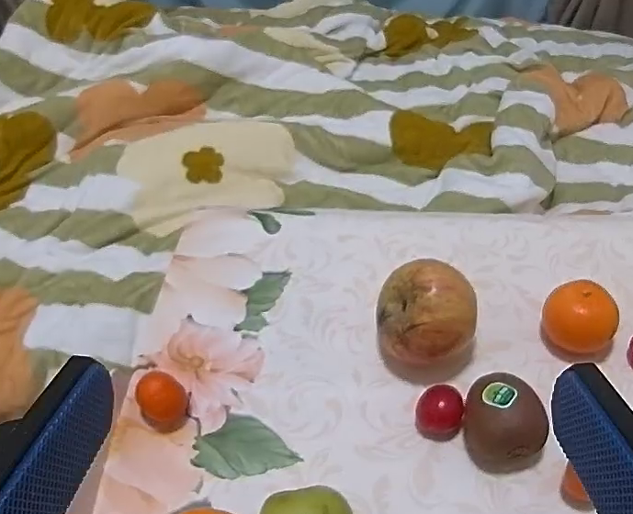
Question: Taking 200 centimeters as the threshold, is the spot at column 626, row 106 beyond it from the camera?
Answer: no

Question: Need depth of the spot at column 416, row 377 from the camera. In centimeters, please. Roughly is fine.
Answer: approx. 39 centimeters

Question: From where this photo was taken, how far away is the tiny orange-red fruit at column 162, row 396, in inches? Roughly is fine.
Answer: approx. 14 inches

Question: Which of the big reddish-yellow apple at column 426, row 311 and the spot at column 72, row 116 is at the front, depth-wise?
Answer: the big reddish-yellow apple at column 426, row 311

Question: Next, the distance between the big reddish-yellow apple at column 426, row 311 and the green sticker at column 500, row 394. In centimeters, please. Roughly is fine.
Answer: approx. 7 centimeters

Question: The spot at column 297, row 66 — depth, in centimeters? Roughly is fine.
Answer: approx. 103 centimeters

